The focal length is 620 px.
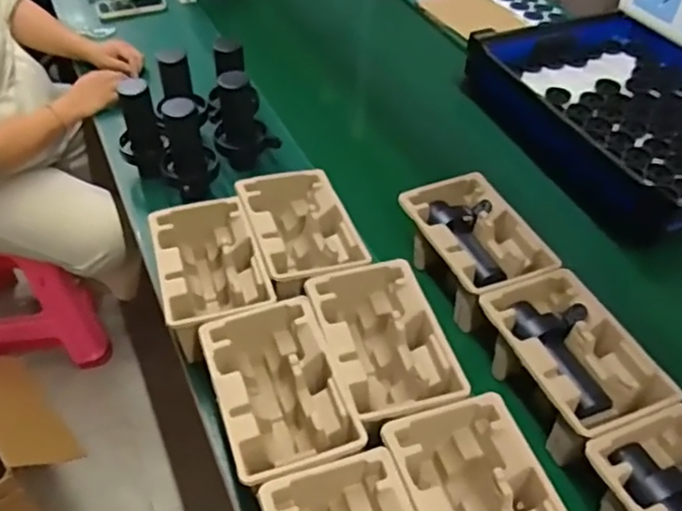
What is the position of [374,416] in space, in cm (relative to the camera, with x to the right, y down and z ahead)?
(3.7, 18.3, 69.2)

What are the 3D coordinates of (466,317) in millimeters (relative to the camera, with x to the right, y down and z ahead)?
(182, 92, 911)

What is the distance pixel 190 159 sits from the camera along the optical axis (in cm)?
107.0

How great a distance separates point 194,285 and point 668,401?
25.20 inches

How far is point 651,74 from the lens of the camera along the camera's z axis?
1354 millimetres

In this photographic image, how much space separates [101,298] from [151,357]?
31.1cm

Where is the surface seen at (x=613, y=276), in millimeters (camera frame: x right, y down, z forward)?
(482, 39, 1124)

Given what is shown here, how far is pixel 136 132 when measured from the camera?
3.518 ft

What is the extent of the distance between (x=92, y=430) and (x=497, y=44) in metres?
1.355

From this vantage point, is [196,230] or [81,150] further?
[81,150]

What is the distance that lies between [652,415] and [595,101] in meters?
0.771

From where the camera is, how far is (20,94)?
4.074 ft

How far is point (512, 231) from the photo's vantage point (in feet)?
3.039

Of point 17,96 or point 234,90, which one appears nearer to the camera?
point 234,90

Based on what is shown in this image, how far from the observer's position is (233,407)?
0.690 metres

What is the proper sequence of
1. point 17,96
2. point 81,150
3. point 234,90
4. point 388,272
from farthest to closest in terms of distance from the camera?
point 81,150, point 17,96, point 234,90, point 388,272

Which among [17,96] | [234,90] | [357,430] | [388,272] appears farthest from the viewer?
[17,96]

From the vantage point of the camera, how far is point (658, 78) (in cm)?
134.3

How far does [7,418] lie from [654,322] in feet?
4.196

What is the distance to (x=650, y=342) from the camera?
107.2 cm

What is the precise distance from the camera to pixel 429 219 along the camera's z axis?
37.87 inches

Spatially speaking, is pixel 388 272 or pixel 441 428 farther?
pixel 388 272

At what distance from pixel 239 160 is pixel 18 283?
110.4cm
